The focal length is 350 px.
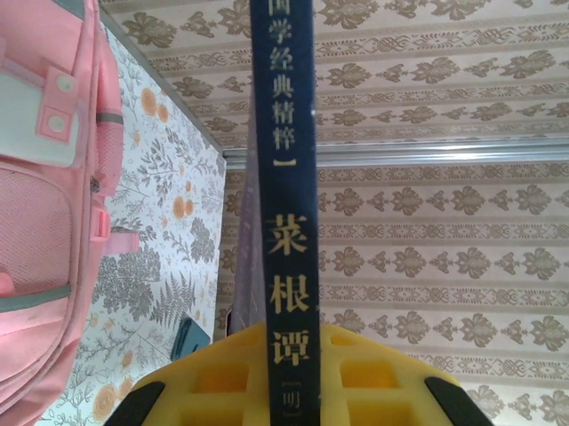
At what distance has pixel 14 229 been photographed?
23.9 cm

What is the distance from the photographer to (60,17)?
0.881ft

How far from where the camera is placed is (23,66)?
24.1 cm

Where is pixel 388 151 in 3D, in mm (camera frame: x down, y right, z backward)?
(-147, 238, -813)

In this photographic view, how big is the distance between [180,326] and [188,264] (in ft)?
0.356

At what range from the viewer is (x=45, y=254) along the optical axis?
0.848ft

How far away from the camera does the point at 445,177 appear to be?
2.614 ft

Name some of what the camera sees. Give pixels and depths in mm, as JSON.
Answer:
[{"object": "student bag", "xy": [44, 221], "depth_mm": 257}, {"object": "raised dark-blue book", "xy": [283, 221], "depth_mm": 52}]

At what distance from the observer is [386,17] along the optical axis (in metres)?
0.443

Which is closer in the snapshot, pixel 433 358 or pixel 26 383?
pixel 26 383

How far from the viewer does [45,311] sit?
0.833 feet

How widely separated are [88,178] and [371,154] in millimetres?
653

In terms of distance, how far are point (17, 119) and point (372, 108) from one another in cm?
56.7

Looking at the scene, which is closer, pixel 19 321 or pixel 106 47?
pixel 19 321

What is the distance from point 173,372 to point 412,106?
2.234ft

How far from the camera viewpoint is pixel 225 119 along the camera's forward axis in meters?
0.718

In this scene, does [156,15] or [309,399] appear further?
[156,15]

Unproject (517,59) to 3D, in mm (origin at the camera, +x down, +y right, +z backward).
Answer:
(-230, 345, -513)
